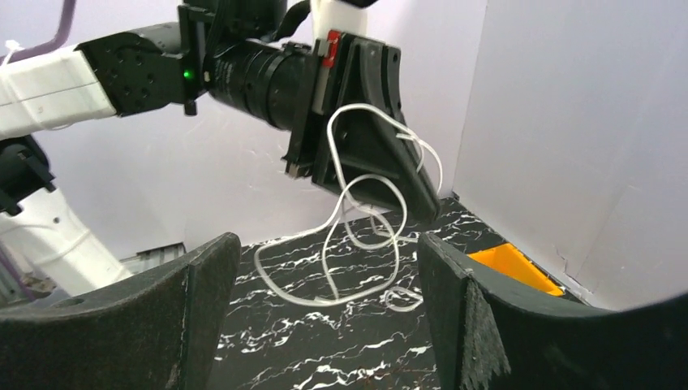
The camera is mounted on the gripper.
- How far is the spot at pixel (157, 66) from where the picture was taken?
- Around 25.4 cm
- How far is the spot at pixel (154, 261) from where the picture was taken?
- Around 76.3 cm
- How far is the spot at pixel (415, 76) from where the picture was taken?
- Around 80.7 cm
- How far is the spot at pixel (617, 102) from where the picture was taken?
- Around 59.5 cm
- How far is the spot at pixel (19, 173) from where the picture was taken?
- Around 35.9 cm
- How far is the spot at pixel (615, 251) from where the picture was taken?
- Around 64.1 cm
